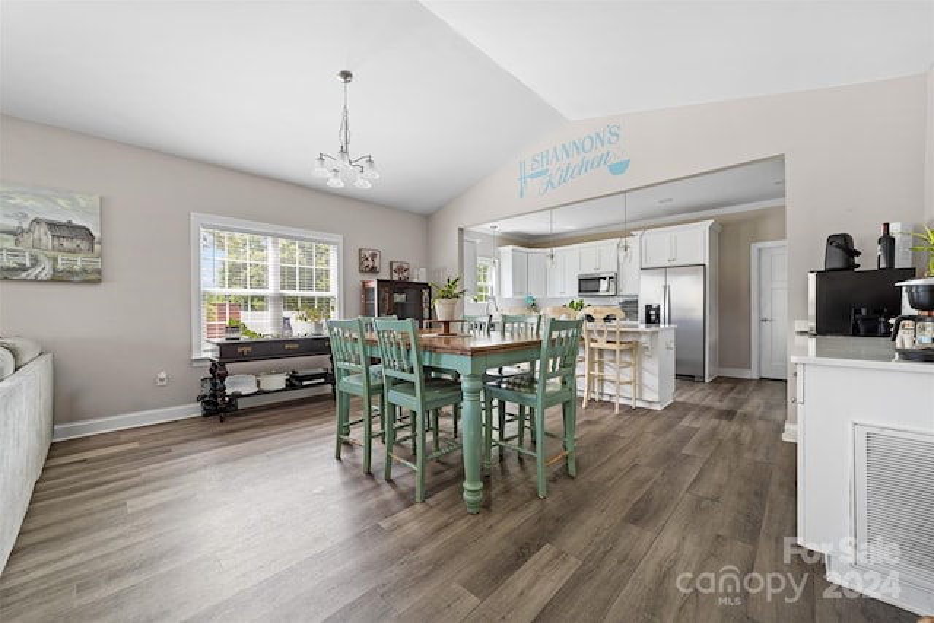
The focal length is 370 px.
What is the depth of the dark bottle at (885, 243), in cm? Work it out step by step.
Endpoints: (886, 222), (886, 269)
Actual size ≈ 29.6 cm
Size in the image = 269 − 222 = 47 px
Distance from the camera = focal length × actual size / size in the image = 370 × 29.6 / 47 = 233.0 cm
